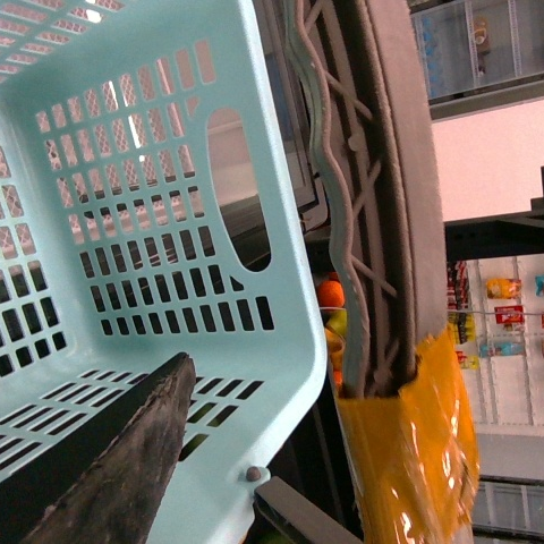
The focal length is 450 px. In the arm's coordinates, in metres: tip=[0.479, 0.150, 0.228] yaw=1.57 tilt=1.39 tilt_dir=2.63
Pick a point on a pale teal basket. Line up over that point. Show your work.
Pale teal basket: at (105, 205)
Going straight down, the gripper lands at: (372, 371)
Gap right in the picture ≈ 0.092 m (as if seen from straight overhead; perspective puts the point's pixel left of the landing spot)
Gap up in the picture ≈ 0.170 m
Picture right, in the arm's axes = (cos(yaw), sin(yaw)) = (cos(1.57), sin(1.57)) = (0.001, 1.000)
Picture up, in the arm's axes = (-sin(yaw), cos(yaw)) = (-1.000, 0.001)
Move = gap right × picture right + gap up × picture up = 0.092 × (0.001, 1.000) + 0.170 × (-1.000, 0.001) = (-0.170, 0.092) m
New position = tip + move = (0.479, 0.150) + (-0.170, 0.092) = (0.309, 0.242) m
Distance to move = √((-0.170)² + 0.092²) = 0.193 m
Lined up to begin with (within 0.02 m)? 0.193 ≥ 0.02, so no
